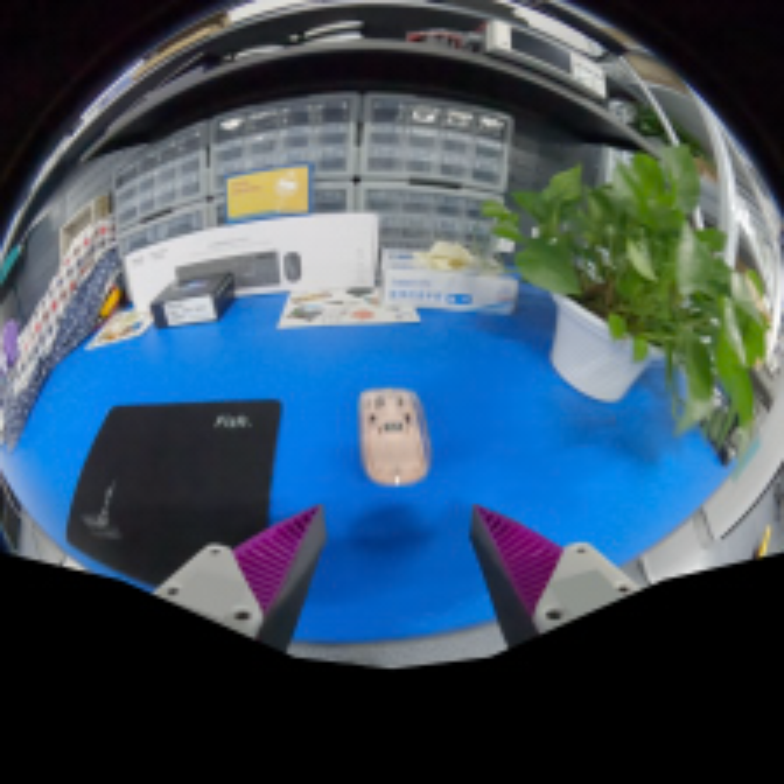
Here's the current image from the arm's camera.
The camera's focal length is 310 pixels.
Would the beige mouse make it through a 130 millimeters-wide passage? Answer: yes
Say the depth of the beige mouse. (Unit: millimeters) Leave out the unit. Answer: 260
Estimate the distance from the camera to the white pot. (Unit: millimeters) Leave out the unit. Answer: 313
